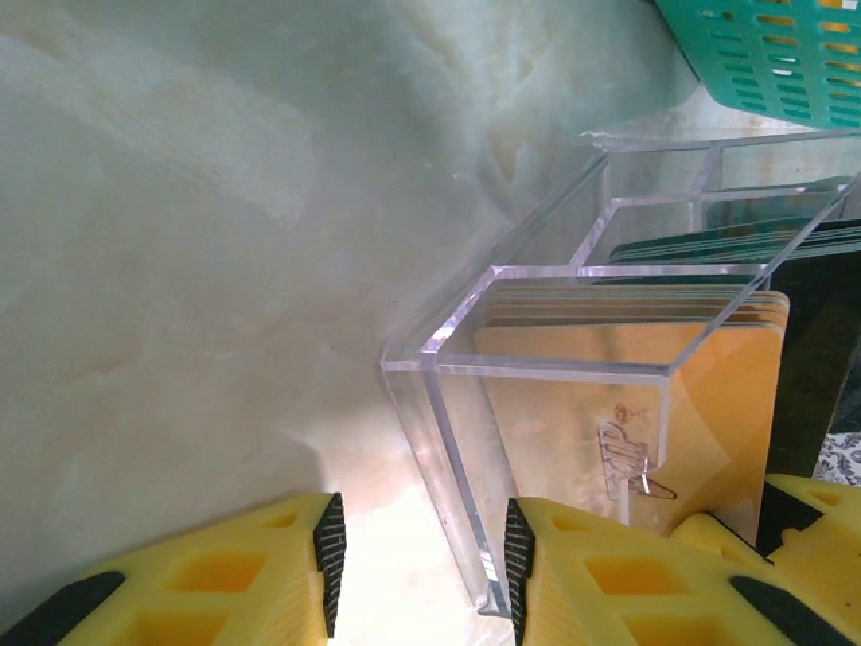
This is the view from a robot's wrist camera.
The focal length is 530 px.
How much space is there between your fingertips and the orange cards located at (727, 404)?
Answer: 6.1 cm in a straight line.
